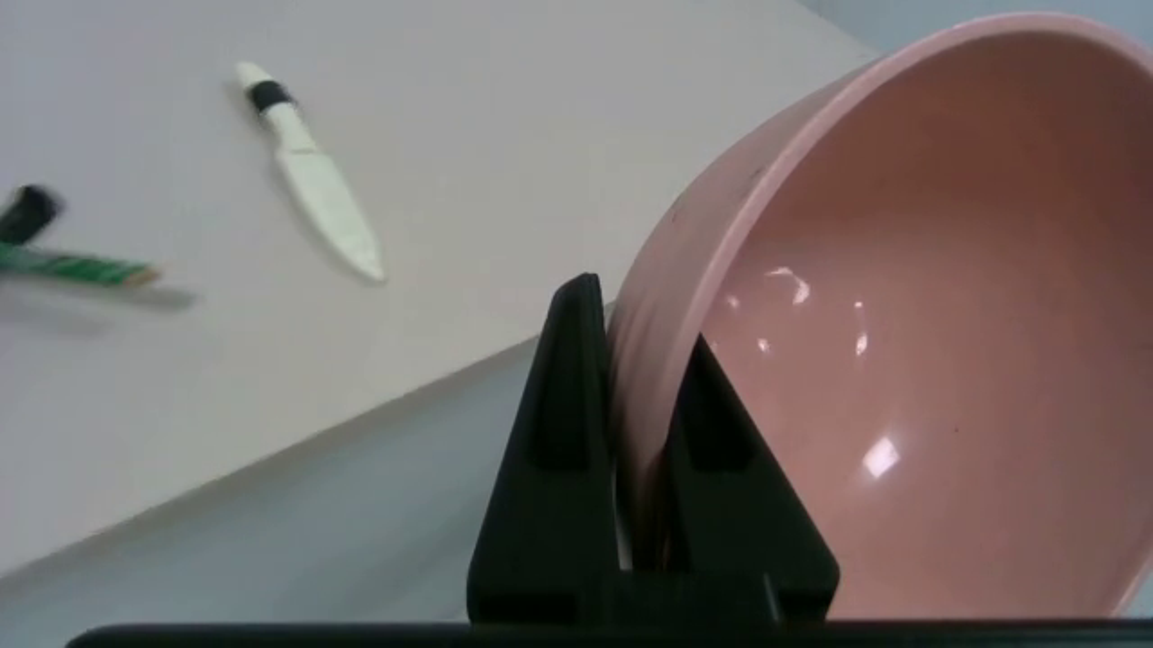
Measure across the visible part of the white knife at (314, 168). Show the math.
Physical span: about 3.0 cm
Edge pixels: (288, 185), (330, 160)
Span in pixels = sqrt((330 - 288)^2 + (185 - 160)^2) = 49 px
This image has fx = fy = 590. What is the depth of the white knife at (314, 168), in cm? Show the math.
Distance = focal length * physical span / span in pixels = 590 * 3.0 / 49 = 36.1 cm
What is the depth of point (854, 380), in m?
0.155
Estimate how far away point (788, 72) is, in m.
0.569
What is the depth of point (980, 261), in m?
0.143
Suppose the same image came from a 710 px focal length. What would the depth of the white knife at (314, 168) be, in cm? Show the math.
Distance = focal length * physical span / span in pixels = 710 * 3.0 / 49 = 43.5 cm
